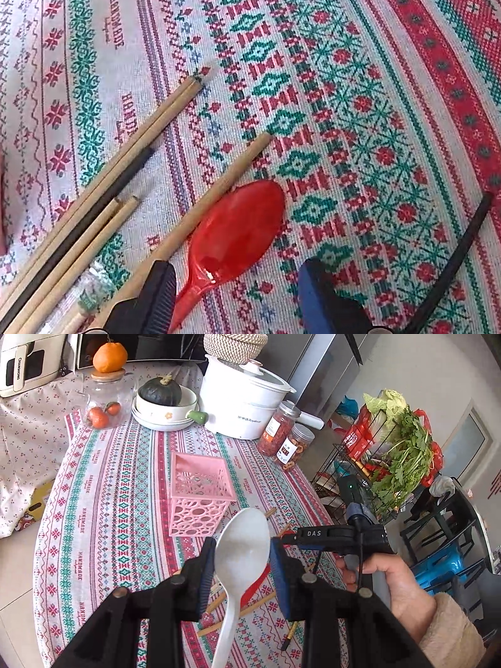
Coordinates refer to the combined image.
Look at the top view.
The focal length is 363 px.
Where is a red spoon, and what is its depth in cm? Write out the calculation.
Location: (231, 229)
Edges: (194, 229), (239, 277)
Size in pixels = √((239 − 194)² + (277 − 229)²) = 66 px
True size ≈ 2.4 cm
Depth = focal length × true size ÷ size in pixels = 363 × 2.4 ÷ 66 = 13.2 cm
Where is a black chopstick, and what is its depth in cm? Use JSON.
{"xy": [444, 282], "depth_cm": 10.5}
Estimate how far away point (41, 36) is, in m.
0.200
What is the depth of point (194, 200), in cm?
14.4
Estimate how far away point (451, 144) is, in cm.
11.4
